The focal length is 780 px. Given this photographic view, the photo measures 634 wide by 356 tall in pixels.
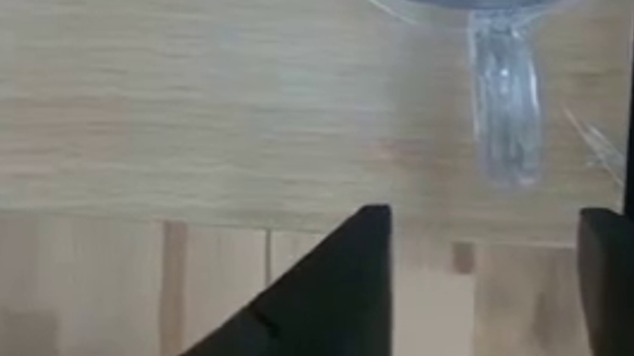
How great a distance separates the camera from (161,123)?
188 mm

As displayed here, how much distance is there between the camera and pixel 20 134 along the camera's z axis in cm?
19.4

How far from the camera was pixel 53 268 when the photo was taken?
35.5cm

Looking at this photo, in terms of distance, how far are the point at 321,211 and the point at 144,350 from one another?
0.635 feet

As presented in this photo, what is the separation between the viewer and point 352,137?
18.1 centimetres

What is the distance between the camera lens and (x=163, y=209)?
0.190m

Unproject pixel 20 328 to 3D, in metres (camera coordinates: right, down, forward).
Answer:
(-0.124, 0.063, 0.360)

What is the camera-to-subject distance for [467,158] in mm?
177

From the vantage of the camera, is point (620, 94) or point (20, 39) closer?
point (620, 94)

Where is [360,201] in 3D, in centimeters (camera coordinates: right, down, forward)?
(1.1, 0.5, 18.3)

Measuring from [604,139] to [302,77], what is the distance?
70 mm

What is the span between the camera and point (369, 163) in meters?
0.181

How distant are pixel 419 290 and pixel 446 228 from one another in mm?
154

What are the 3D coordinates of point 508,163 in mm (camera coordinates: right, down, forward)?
(44, -3, 175)

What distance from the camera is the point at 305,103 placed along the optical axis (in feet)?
0.597

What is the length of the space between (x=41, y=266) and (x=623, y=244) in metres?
0.306

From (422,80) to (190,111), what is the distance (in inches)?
2.14

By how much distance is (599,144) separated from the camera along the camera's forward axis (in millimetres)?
170

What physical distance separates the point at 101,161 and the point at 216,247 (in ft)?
0.505
